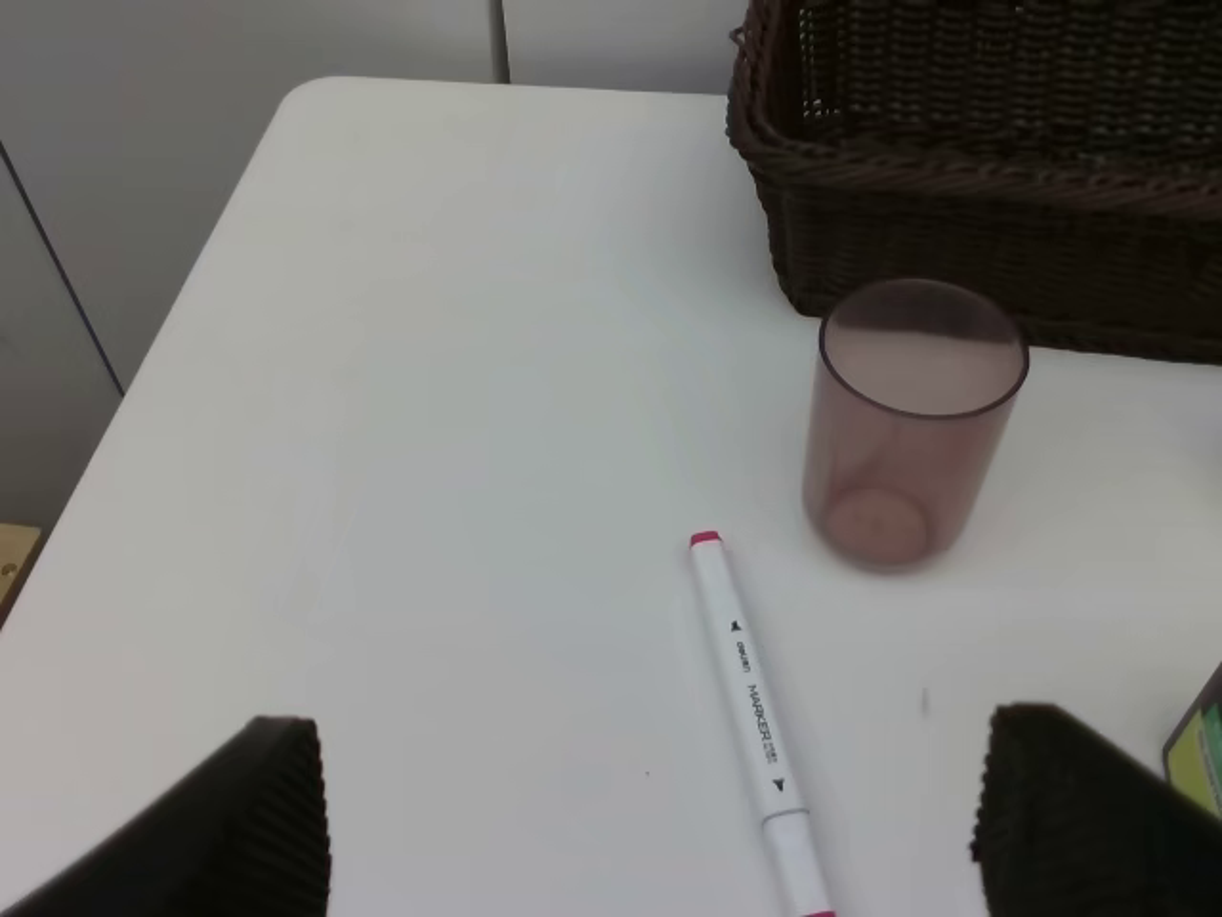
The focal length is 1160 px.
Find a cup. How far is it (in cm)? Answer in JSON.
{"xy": [913, 419], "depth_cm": 33.9}
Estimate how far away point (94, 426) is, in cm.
95.7
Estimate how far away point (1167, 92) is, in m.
0.555
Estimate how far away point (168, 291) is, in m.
0.813
